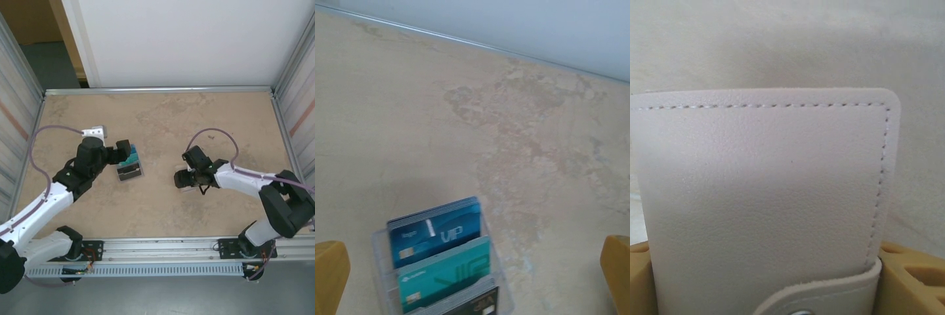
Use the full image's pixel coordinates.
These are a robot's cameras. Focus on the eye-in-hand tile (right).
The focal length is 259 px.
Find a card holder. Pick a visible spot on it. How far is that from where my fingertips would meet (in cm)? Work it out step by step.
Where the fingertips would meet: pixel (765, 248), depth ≈ 9.4 cm
Card holder: pixel (765, 197), depth ≈ 5.7 cm
Forward = object depth − fingertip depth = 5.7 − 9.4 = -3.7 cm
Right of the fingertips ≈ 0.0 cm
Down from the fingertips ≈ -2.5 cm
Distance = √(forward² + right² + down²) = √((-3.7)² + 0.0² + (-2.5)²) = 4.5 cm
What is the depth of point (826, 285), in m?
0.059
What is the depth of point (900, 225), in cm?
10.5
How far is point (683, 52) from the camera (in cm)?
12.2
